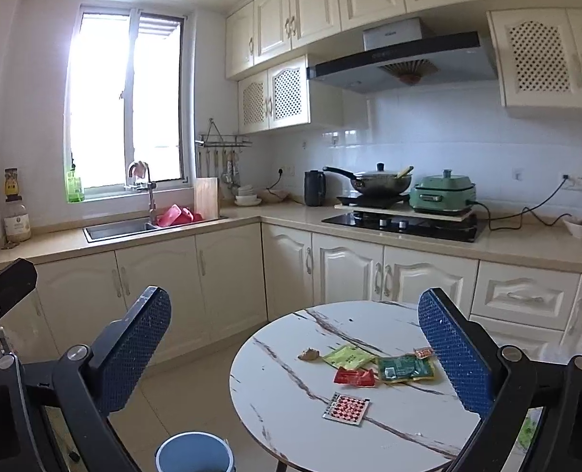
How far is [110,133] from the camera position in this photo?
67.92 inches

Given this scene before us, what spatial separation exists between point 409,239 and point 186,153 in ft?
5.72

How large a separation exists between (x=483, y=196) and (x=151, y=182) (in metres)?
2.01

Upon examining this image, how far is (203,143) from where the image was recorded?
6.932 feet

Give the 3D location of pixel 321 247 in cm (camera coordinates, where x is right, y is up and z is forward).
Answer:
(15.6, -5.7, 152.0)

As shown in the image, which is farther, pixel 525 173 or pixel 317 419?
pixel 525 173

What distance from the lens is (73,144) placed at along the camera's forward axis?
5.099 feet

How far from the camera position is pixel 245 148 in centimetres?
237.7

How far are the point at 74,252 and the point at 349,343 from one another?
120.9 centimetres

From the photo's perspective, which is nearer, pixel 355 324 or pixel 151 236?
pixel 355 324

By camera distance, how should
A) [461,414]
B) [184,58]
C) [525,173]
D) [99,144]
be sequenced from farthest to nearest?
[184,58] > [99,144] > [525,173] > [461,414]

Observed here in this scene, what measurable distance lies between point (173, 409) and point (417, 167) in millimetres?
1908

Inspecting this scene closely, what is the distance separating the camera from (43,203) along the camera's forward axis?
137.4 centimetres

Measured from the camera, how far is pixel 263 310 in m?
2.00

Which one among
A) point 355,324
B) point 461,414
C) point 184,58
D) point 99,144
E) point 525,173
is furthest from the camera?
point 184,58

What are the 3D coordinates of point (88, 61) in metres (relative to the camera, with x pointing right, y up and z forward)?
(-1.468, 1.200, 1.492)

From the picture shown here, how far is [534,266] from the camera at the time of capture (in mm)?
788

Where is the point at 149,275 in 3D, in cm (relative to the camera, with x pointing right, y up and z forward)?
(-71.7, -21.4, 138.6)

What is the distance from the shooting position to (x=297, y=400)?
490 mm

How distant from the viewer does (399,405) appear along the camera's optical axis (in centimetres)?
44.6

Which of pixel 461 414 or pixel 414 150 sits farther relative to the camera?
pixel 414 150

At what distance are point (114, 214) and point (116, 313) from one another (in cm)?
73.8

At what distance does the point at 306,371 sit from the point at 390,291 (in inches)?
31.78
